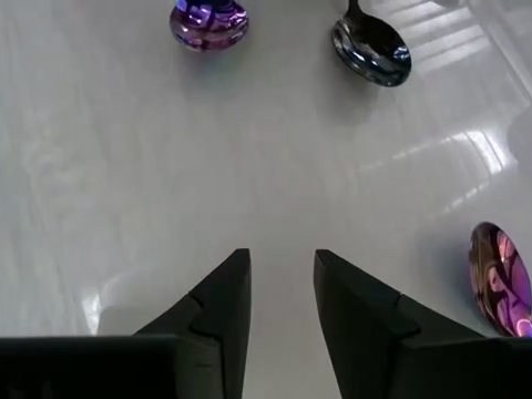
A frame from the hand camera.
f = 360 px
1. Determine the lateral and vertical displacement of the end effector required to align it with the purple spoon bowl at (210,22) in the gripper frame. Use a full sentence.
In the gripper frame, pointing the fingers straight at the purple spoon bowl at (210,22) calls for a shift of 3.1 cm left and 7.9 cm up.
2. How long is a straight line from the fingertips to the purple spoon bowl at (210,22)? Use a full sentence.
From the end effector fingertips to the purple spoon bowl at (210,22) it is 13.5 cm.
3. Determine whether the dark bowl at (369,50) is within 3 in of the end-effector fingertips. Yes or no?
no
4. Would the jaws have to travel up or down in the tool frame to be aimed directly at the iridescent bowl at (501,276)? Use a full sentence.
In the end effector's frame, pointing straight at the iridescent bowl at (501,276) requires the gripper to move down.
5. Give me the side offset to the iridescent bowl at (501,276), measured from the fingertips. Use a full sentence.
In the left-right direction, the iridescent bowl at (501,276) is displaced from the claw by 12.0 cm right.
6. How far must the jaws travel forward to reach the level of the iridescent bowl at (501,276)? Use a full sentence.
Projected onto the approach axis, the distance from the fingertips to the iridescent bowl at (501,276) comes to 6.3 cm.
